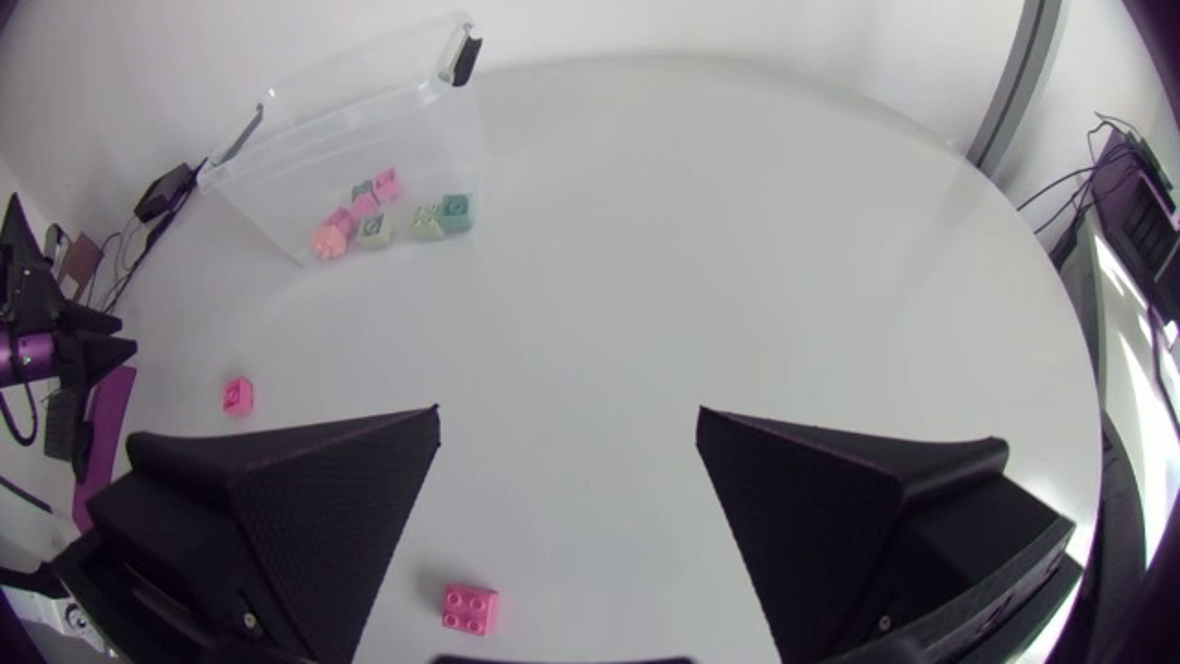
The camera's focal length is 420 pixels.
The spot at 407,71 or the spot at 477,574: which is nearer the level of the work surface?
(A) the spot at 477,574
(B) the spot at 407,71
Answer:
A
